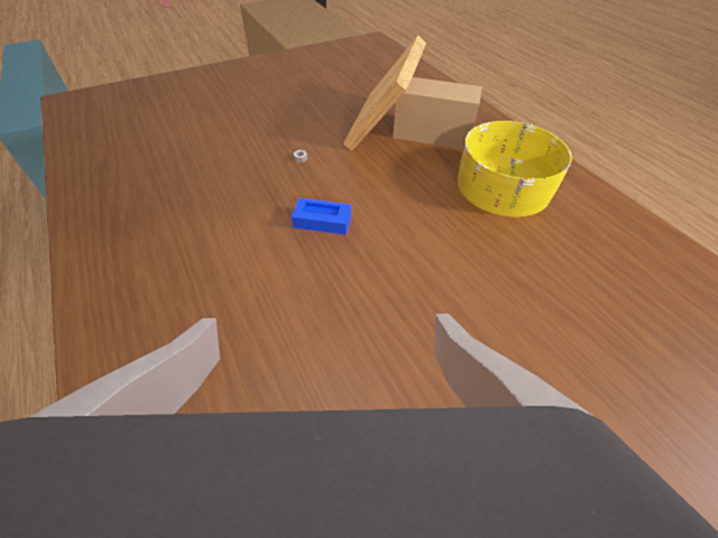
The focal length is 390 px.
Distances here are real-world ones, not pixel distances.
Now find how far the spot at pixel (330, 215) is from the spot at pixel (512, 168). Roughly 258 mm.
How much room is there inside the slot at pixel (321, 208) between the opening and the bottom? Roughly 6 mm.
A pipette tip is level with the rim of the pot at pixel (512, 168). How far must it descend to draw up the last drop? Roughly 49 mm.
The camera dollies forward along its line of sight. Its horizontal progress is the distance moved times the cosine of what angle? Roughly 50°.
